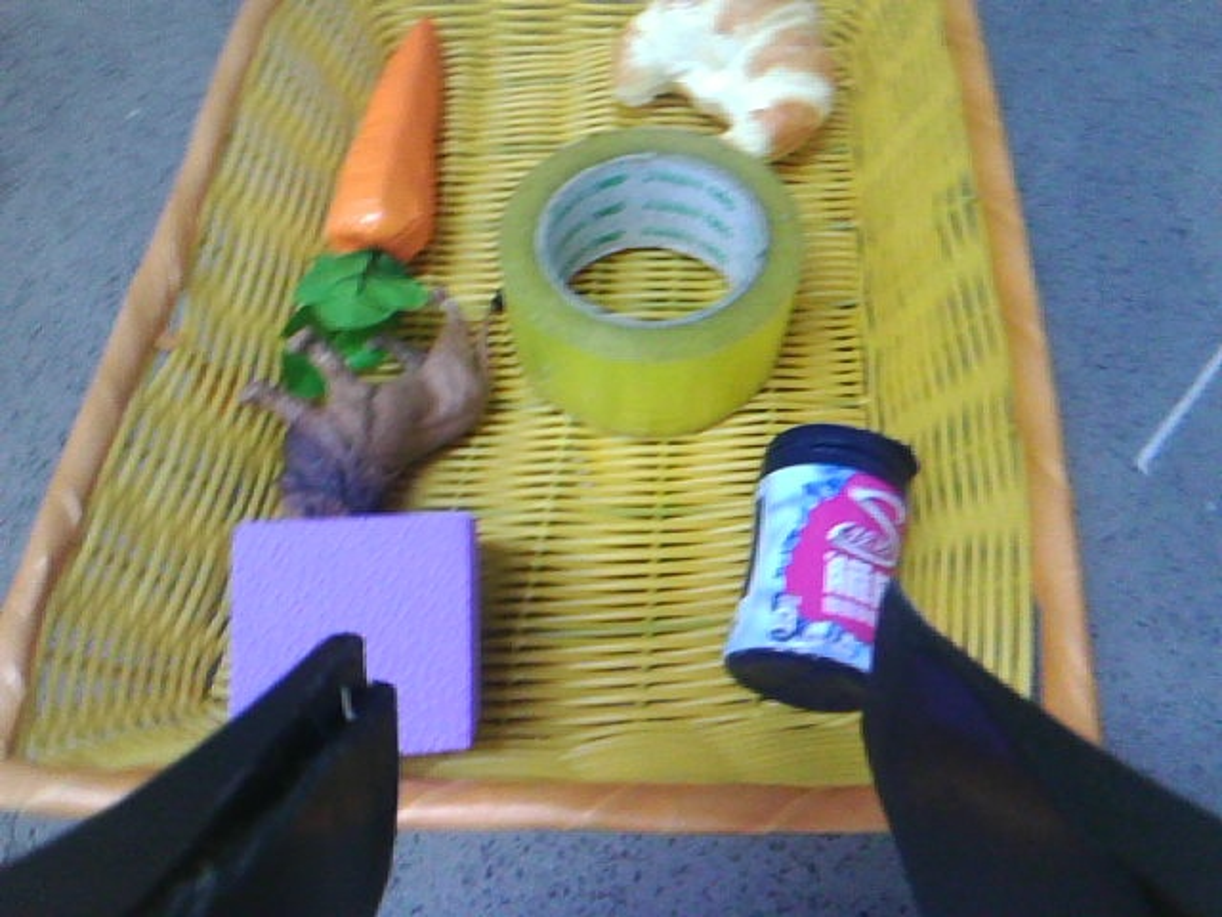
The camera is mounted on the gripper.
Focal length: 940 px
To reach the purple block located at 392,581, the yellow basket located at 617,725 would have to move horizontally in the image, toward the left.
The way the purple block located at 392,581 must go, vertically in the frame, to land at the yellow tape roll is up.
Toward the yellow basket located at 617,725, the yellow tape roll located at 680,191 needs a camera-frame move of 1 inch to the left, 7 inches down and 3 inches back.
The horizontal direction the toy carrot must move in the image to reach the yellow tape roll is right.
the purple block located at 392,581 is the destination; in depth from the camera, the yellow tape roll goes closer
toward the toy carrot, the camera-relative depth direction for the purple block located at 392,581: farther
